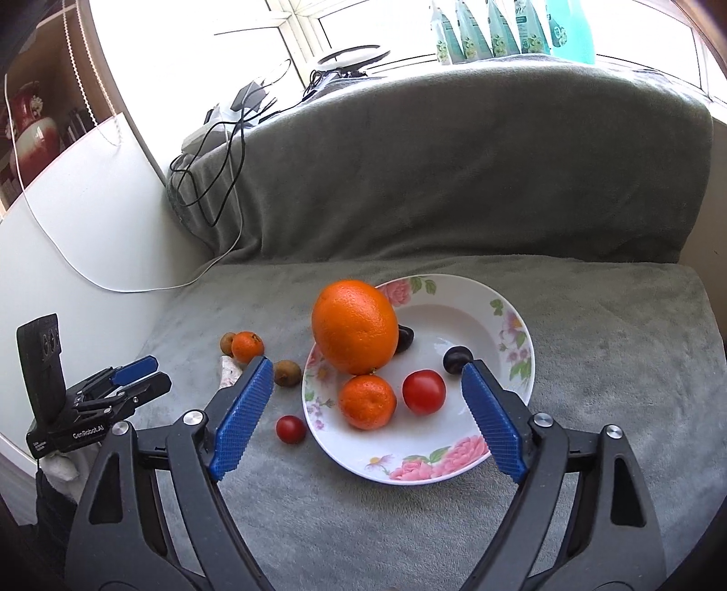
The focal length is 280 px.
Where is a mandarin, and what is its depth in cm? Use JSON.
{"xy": [367, 403], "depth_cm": 18.1}
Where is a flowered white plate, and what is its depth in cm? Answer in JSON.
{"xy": [482, 459], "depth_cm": 13.1}
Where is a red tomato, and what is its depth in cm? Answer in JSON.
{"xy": [423, 392], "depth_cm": 17.9}
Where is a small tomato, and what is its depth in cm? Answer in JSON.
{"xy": [290, 428], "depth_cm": 20.3}
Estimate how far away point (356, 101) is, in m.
0.231
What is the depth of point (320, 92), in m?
0.292
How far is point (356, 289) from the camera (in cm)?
20.7
